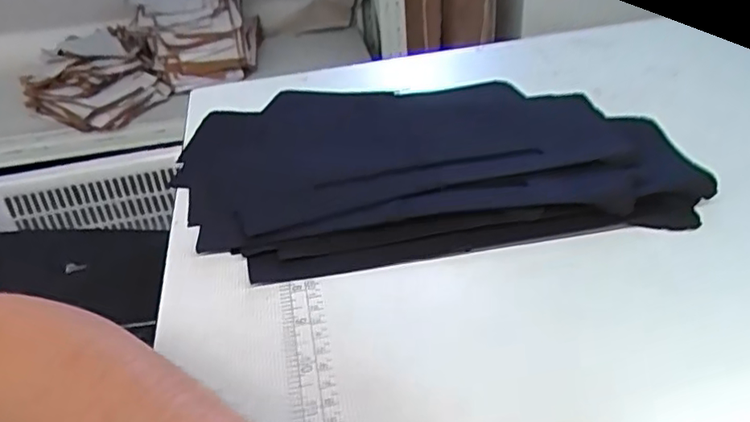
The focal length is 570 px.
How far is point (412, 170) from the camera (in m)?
0.411
